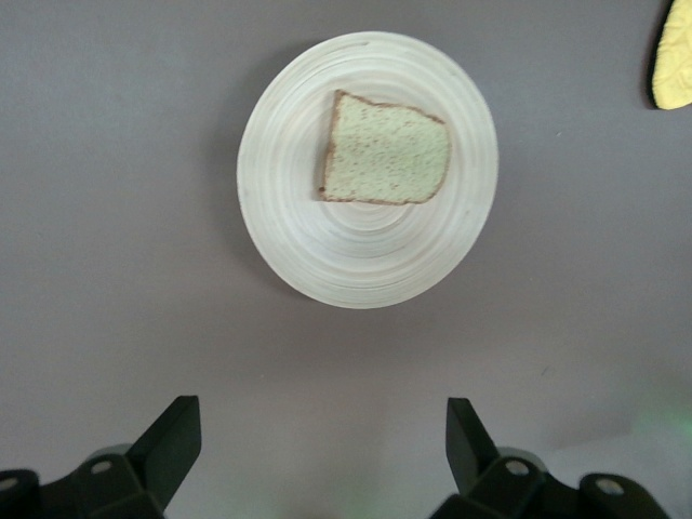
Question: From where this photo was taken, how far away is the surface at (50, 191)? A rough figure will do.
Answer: 41 centimetres.

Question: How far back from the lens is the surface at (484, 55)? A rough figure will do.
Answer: 50 centimetres.

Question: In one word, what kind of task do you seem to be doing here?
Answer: Manipulation

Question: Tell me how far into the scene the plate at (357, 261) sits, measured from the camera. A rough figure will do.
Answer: 51 centimetres.

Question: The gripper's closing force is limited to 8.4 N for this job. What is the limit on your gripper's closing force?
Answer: My closing force is limited to 8.4 N.

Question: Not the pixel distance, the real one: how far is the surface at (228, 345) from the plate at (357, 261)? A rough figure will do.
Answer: 19 centimetres.

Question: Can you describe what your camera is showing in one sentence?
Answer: A slice of bread sits on a round, whitish plate on a grey surface, with my two black gripper fingers at the bottom and part of a yellow object at the top right.

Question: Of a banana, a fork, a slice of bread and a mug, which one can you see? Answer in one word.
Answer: Bread

